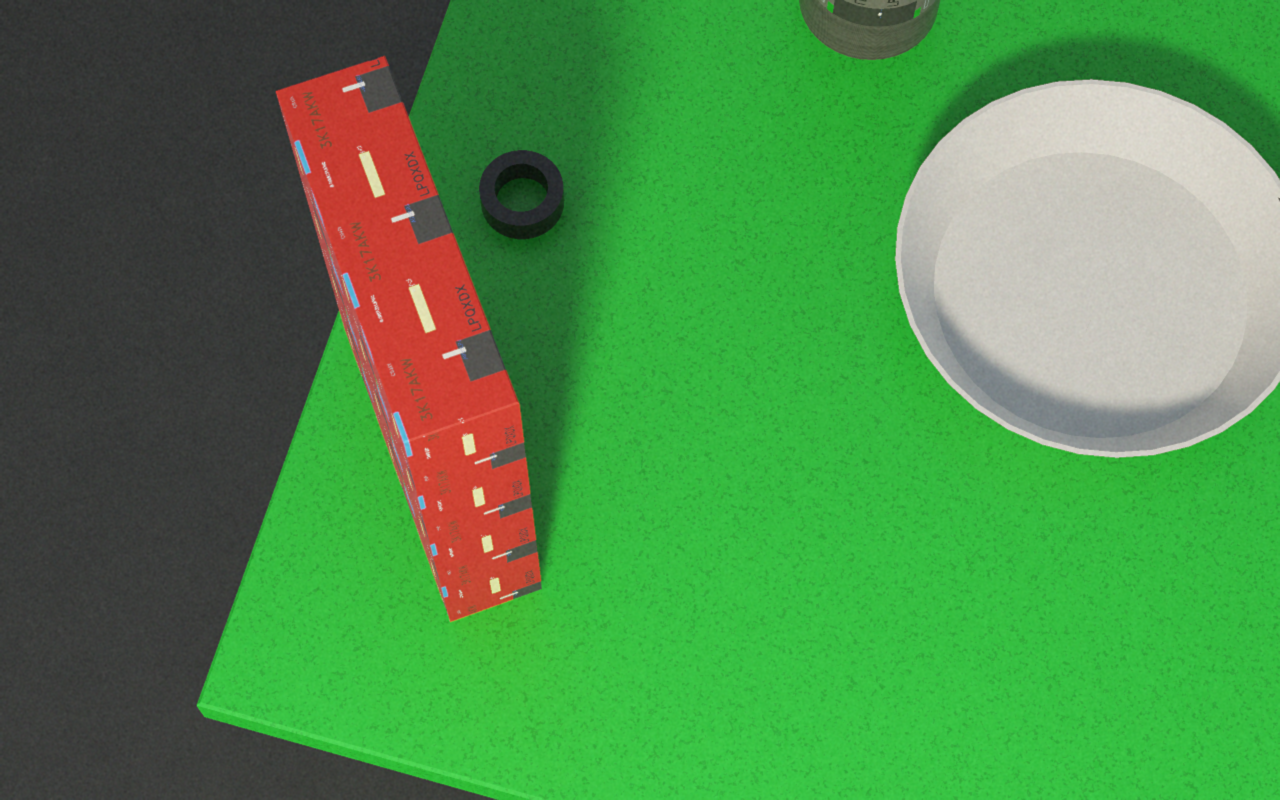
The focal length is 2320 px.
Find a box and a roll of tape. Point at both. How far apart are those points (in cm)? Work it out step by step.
Box: at (417, 334), depth ~ 105.7 cm
Roll of tape: at (514, 170), depth ~ 139.7 cm
Offset across the image ~ 11.1 cm
Depth offset = 139.7 - 105.7 = 34.0 cm
Total distance = sqrt(offset across the image**2 + depth offset**2) = sqrt(11.1**2 + 34.0**2) = 35.8 cm
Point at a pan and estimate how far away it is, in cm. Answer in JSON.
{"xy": [1097, 268], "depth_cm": 138.2}
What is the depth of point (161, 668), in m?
2.20
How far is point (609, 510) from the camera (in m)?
1.33
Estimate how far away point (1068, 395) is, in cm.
135.2
